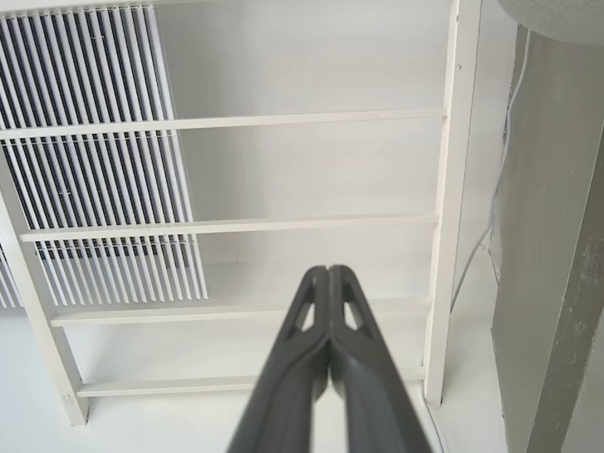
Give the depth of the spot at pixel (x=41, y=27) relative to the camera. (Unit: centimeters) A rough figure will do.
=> 72
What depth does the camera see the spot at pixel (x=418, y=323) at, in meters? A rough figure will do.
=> 0.99
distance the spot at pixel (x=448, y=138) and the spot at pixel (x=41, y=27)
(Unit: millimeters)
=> 734
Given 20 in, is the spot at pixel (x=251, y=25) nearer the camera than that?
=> no
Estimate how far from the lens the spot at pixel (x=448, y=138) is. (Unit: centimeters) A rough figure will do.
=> 70
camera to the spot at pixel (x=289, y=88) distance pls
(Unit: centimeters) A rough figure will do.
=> 93
